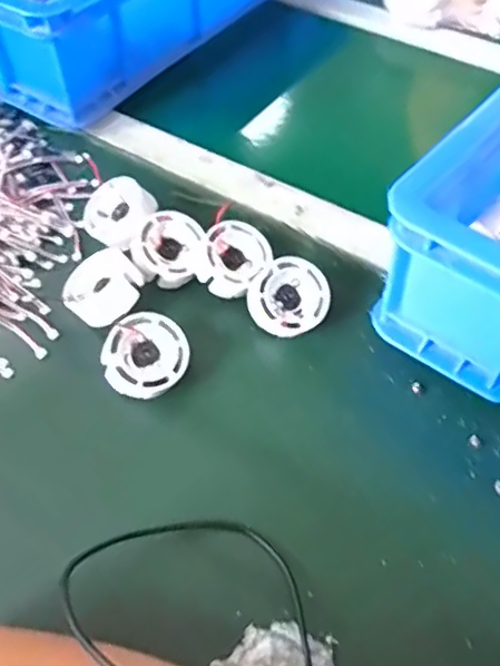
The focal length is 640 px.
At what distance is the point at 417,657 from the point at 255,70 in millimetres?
732

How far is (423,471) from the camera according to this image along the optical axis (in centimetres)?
42.5

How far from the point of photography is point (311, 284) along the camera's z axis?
46.4 cm

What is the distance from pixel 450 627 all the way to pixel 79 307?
1.038ft

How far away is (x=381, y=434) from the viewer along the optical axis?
0.441 meters

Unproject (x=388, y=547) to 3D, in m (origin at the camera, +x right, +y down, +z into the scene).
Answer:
(0.089, 0.135, 0.410)

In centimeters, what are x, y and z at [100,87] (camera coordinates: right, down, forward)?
(-14.0, -23.5, 60.5)

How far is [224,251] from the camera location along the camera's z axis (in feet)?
1.586

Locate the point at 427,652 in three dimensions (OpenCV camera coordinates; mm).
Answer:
(102, 182, 372)

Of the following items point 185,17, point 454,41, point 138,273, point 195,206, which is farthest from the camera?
point 454,41

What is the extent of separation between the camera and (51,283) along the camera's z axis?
0.513 m

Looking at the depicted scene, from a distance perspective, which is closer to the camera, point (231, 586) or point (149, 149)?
point (231, 586)

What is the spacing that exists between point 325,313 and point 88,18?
0.332 m

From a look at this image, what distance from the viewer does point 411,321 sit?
16.83 inches

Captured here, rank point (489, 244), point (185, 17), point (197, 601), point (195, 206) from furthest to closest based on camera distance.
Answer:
1. point (185, 17)
2. point (195, 206)
3. point (197, 601)
4. point (489, 244)

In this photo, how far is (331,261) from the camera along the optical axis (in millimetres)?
504

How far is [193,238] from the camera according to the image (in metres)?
0.500

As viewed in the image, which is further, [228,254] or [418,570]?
[228,254]

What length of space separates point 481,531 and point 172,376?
22.1 centimetres

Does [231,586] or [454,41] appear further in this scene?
[454,41]

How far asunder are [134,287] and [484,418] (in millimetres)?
262

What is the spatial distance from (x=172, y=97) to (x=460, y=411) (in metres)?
0.441

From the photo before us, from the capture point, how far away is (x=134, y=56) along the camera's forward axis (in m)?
0.619
